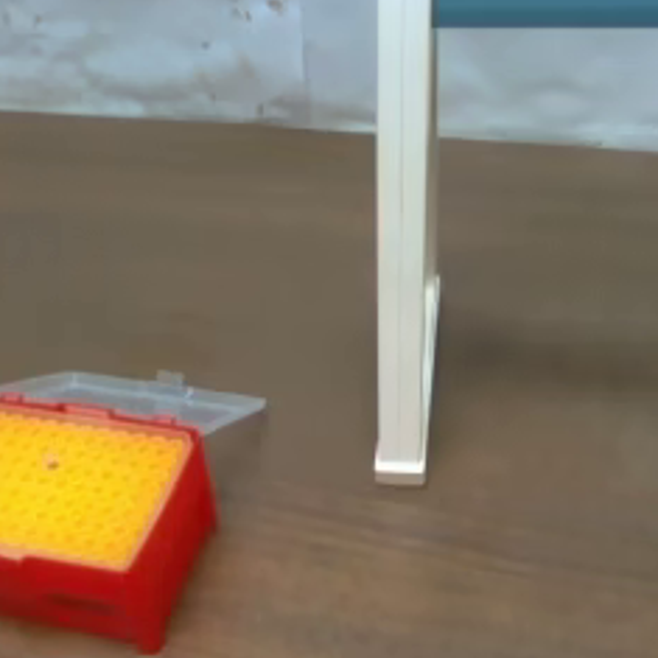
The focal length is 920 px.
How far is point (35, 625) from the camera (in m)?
0.417
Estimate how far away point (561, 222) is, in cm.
62.8
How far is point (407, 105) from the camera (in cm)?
37.4
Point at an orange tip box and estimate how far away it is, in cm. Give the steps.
Position in the image: (49, 519)
Opposite edges: (26, 617), (71, 404)
Size in the image = √((71 - 26)² + (617 - 404)²) = 218 px
Actual size ≈ 10.0 cm
Distance from the camera = focal length × actual size / size in the image = 920 × 10.0 / 218 = 42.2 cm
